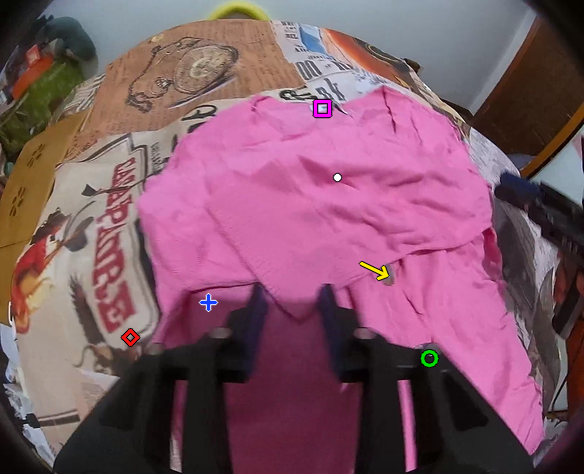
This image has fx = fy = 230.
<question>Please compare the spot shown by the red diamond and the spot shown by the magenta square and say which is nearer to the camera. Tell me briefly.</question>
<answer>The spot shown by the red diamond, it seems.</answer>
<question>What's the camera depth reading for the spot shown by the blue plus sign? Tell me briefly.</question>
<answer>Close to 11.5 centimeters.</answer>
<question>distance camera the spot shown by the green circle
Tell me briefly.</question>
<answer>Depth: 6.0 centimeters.</answer>
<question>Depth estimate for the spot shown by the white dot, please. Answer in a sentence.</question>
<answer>I'd say 14.0 centimeters.</answer>
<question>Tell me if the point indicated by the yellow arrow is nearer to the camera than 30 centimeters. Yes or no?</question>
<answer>yes</answer>
